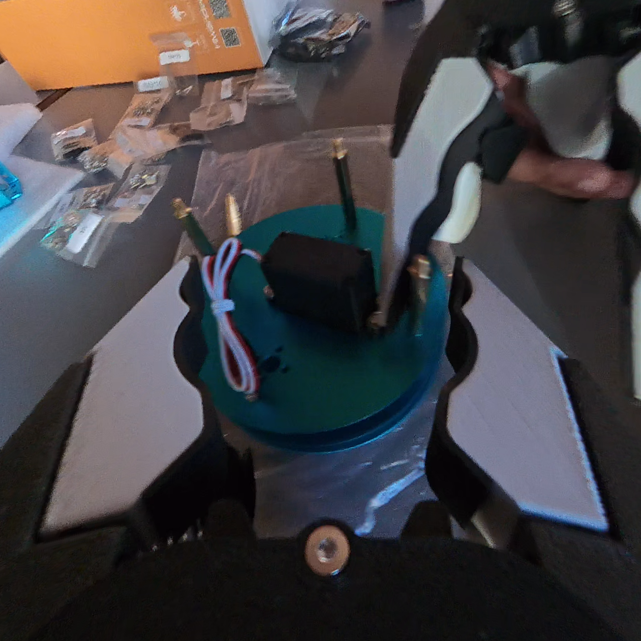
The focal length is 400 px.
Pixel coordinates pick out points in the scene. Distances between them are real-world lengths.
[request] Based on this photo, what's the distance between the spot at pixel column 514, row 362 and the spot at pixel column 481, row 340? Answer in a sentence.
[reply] I'd say 0.9 cm.
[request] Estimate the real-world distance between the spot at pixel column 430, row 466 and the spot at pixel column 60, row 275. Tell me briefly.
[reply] Just about 28.8 cm.
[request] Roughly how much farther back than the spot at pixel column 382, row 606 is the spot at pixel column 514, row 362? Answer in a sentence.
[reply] That's about 3.7 cm.
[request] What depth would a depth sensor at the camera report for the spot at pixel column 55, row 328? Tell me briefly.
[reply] 25.5 cm or so.
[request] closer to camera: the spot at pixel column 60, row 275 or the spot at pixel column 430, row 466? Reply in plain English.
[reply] The spot at pixel column 430, row 466, by the look of it.
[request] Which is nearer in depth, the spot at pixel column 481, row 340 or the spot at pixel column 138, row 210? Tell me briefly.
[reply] Should be the spot at pixel column 481, row 340.
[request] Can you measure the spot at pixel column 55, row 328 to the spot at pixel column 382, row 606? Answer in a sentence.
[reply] They're about 27.1 cm apart.
